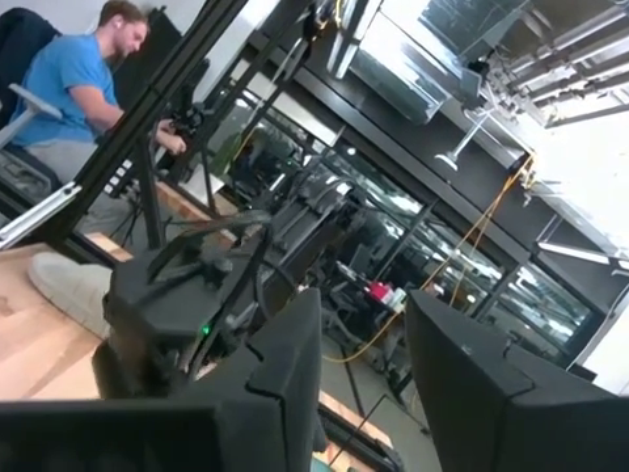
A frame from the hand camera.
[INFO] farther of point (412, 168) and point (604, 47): point (412, 168)
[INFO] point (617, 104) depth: 9 ft
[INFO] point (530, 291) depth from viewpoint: 15 ft
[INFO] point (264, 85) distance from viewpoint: 13 ft
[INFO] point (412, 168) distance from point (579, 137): 5 ft
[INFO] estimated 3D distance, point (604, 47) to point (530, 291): 9 ft
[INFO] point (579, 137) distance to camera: 12 ft
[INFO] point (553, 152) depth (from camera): 13 ft
